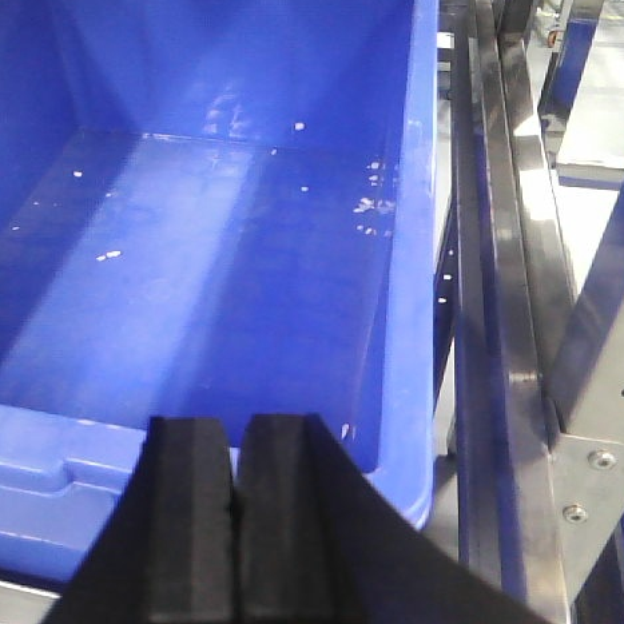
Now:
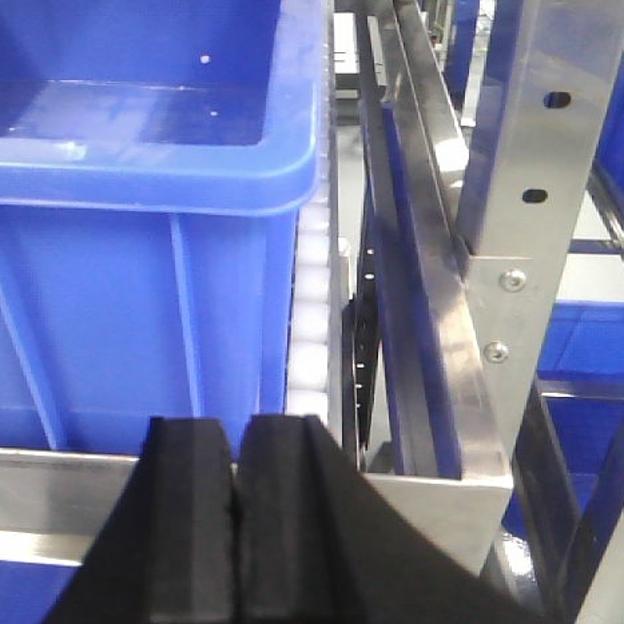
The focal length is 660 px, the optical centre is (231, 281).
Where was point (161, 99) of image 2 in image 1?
[252, 167]
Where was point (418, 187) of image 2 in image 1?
[512, 318]
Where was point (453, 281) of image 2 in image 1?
[540, 450]
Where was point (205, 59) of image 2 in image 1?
[299, 126]
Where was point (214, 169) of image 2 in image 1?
hidden
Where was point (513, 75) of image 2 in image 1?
out of view
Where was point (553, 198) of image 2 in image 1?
out of view
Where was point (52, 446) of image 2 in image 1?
hidden
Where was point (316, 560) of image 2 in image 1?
on the gripper
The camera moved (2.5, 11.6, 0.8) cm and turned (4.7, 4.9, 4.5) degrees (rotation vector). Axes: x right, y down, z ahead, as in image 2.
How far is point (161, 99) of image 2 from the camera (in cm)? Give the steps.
Same point in image 1: (252, 167)
Lens distortion: small
Corrected for the turn = (252, 167) rotated by (-4.7, -4.9, -4.5) degrees = (189, 223)
Shift in y = 223 − 99 = 124 px
Pixels from centre = 223 − 281 = -58 px
Depth = (focal length × move down − pixels from centre × move ahead) ÷ shift = (660 × 11.6 − (-58) × 0.8) ÷ 124 = (7656 − (-46.4)) ÷ 124 = 7702.4 ÷ 124 = 62.1 cm
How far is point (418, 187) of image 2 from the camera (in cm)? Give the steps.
Same point in image 1: (512, 318)
Lens distortion: small
Corrected for the turn = (512, 318) rotated by (-4.7, -4.9, -4.5) degrees = (453, 351)
Shift in y = 351 − 187 = 164 px
Pixels from centre = 351 − 281 = 70 px
Depth = (focal length × move down − pixels from centre × move ahead) ÷ shift = (660 × 11.6 − 70 × 0.8) ÷ 164 = (7656 − 56) ÷ 164 = 7600 ÷ 164 = 46.3 cm
